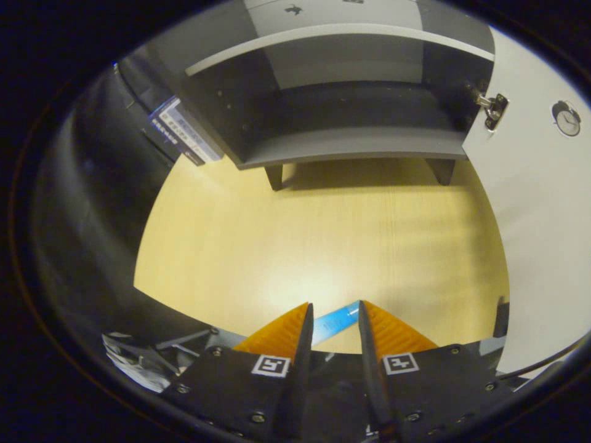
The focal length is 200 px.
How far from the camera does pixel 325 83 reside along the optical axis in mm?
365

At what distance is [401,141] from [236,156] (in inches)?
9.19

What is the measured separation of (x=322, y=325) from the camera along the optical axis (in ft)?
0.865

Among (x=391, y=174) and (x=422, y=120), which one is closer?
(x=422, y=120)

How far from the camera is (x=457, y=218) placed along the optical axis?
258 mm

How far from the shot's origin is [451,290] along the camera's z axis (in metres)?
0.223

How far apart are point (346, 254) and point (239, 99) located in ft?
1.103

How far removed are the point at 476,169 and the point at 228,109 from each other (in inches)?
13.60

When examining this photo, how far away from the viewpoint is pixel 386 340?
0.081 meters

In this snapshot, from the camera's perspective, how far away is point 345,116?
0.281 meters

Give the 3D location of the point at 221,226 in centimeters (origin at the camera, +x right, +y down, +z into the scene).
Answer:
(-16.2, 1.0, 41.9)

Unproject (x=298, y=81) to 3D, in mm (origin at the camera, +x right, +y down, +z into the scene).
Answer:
(-16, -393, 380)

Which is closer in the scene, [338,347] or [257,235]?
[338,347]

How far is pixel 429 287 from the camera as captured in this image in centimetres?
24.0

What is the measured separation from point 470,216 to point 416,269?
0.149 meters

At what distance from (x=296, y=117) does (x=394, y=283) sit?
0.355 m

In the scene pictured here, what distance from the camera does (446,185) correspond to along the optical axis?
11.20 inches

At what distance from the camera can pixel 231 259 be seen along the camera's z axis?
14.97 inches

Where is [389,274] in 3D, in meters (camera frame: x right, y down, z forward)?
(0.140, 0.092, 0.271)

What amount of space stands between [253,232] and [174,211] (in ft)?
1.005

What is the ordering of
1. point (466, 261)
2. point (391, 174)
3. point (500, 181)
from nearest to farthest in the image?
point (500, 181) → point (466, 261) → point (391, 174)

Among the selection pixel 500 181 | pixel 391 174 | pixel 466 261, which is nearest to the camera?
pixel 500 181

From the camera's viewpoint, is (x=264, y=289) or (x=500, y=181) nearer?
(x=500, y=181)
